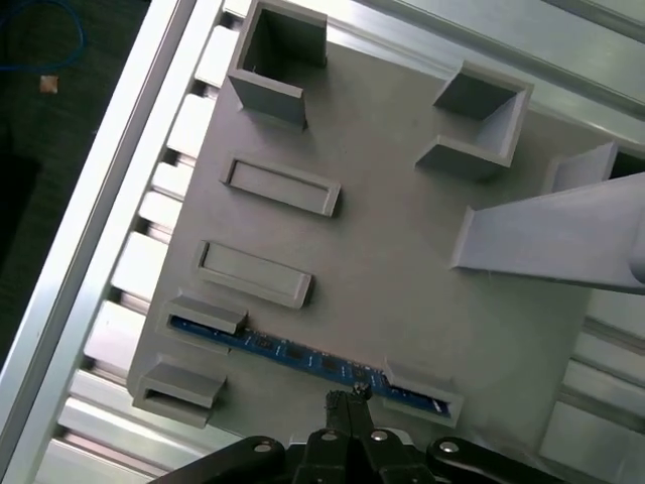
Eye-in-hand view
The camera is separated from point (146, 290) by 21.2 cm.
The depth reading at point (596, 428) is 21.5 cm.
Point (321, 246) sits 20.6 cm from the camera.
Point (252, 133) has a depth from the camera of 20.6 cm.
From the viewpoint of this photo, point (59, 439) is 21.3 cm away.
